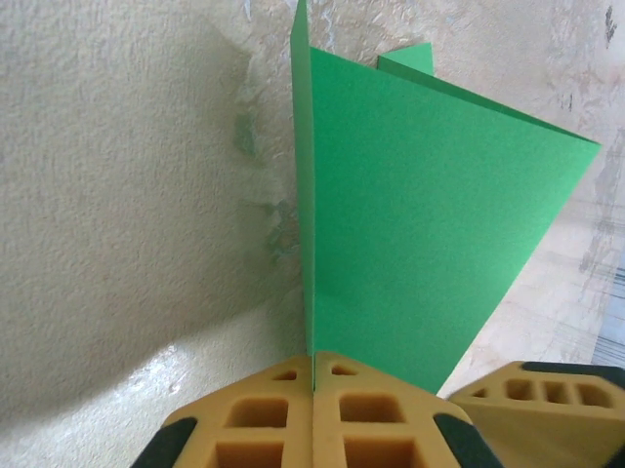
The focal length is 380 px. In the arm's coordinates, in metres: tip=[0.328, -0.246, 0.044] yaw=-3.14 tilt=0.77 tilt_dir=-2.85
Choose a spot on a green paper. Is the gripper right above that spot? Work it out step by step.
Green paper: at (420, 214)
Spot straight below the gripper: (248, 329)
Error right in the image ≈ 0.031 m
Error up in the image ≈ 0.036 m
Image right, in the arm's axes = (cos(yaw), sin(yaw)) = (cos(-3.14), sin(-3.14)) = (-1.000, -0.002)
Image up, in the arm's axes = (-sin(yaw), cos(yaw)) = (0.002, -1.000)
Move = error right × image right + error up × image up = 0.031 × (-1.000, -0.002) + 0.036 × (0.002, -1.000) = (-0.031, -0.036) m
New position = tip + move = (0.328, -0.246) + (-0.031, -0.036) = (0.297, -0.282) m
Distance to move = √((-0.031)² + (-0.036)²) = 0.048 m
Lined up (within 0.02 m)? 0.048 ≥ 0.02, so no
